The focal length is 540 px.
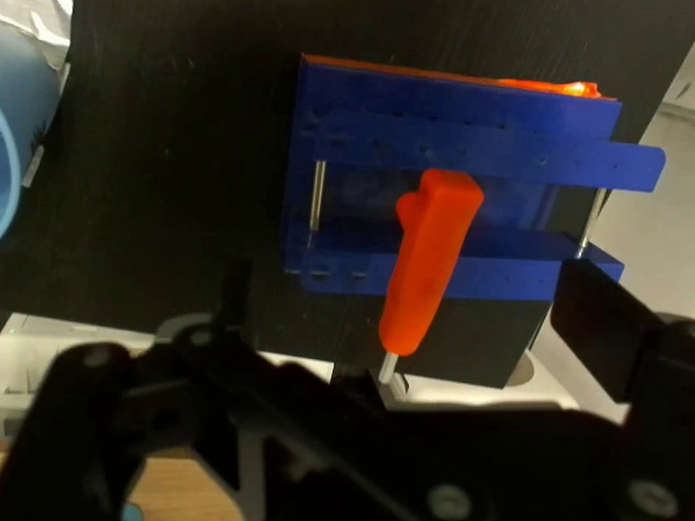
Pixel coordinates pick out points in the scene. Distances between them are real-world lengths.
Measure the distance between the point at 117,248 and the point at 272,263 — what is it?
106 mm

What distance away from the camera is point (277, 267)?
1.273 ft

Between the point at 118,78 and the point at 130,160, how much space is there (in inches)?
1.94

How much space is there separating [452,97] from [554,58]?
0.087 m

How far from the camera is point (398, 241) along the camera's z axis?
348 millimetres

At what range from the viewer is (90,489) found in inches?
2.68

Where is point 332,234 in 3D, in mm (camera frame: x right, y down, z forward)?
(-10, -17, 340)

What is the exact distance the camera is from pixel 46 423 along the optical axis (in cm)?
7.9

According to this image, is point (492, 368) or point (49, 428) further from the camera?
point (492, 368)

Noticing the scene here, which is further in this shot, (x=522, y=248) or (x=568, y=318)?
(x=522, y=248)

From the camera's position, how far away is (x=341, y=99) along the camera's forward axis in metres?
0.319

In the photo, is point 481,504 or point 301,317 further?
point 301,317

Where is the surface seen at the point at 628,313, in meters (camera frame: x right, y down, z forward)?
(0.068, 0.013, 0.136)

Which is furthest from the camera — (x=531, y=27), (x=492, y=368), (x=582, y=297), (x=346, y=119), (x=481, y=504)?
(x=492, y=368)

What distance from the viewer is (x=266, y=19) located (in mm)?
326

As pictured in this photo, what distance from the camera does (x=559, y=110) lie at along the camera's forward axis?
1.080ft

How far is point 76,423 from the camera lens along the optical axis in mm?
79

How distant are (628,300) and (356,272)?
0.671 feet

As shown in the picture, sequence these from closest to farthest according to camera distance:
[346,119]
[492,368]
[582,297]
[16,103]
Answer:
[582,297]
[16,103]
[346,119]
[492,368]

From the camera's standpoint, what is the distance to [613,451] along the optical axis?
7.7 centimetres

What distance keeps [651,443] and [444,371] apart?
1.270 feet

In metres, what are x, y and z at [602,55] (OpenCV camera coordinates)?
(0.166, -0.135, 0.367)

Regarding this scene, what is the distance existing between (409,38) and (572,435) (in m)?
0.305
